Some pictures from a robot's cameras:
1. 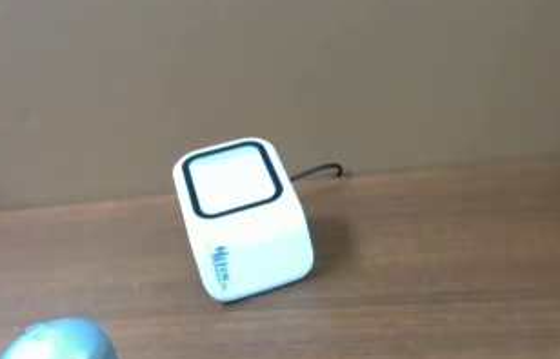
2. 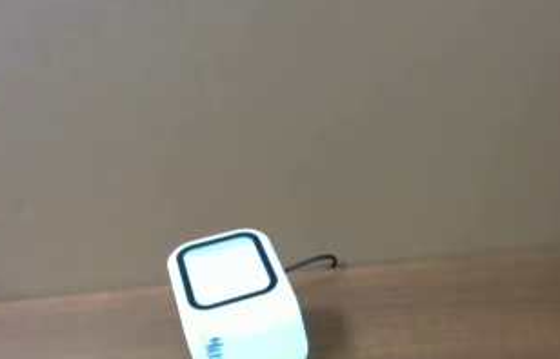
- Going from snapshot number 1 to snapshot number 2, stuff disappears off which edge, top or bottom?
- Bottom
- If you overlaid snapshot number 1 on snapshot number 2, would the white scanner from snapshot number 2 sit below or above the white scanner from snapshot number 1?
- Below
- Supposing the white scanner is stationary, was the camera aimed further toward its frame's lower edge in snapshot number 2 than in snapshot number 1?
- No
